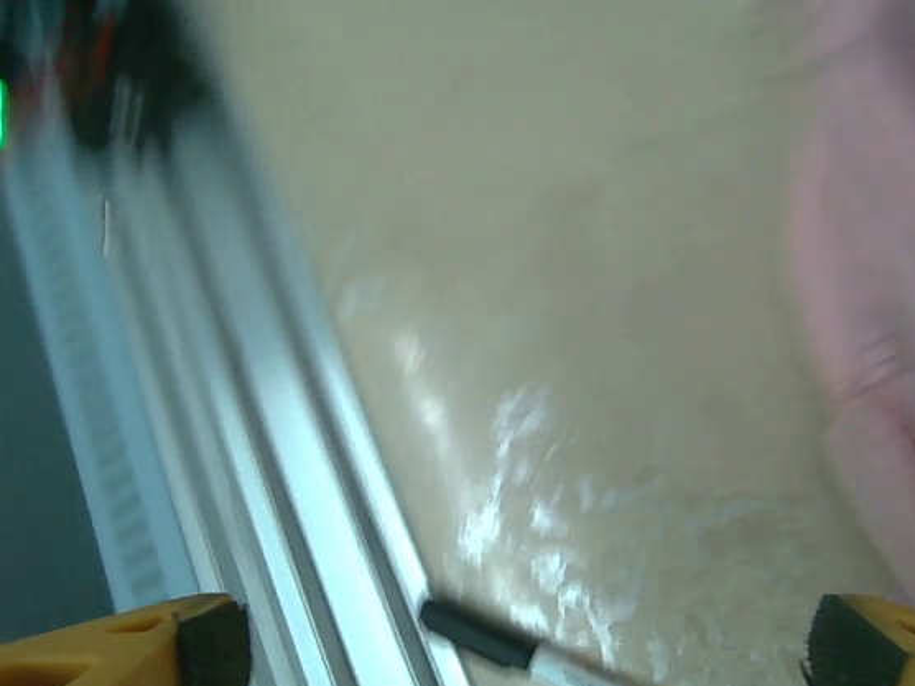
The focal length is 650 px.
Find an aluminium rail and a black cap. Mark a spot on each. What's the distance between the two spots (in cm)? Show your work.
Aluminium rail: pixel (247, 410), depth ~ 25.0 cm
Black cap: pixel (478, 634), depth ~ 20.5 cm
Gap in the image plane ~ 11.6 cm
Depth gap = 25.0 - 20.5 = 4.5 cm
Total distance = sqrt(gap in the image plane**2 + depth gap**2) = sqrt(11.6**2 + 4.5**2) = 12.4 cm
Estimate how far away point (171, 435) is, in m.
0.258
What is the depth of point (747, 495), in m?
0.196
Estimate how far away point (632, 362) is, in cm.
21.2
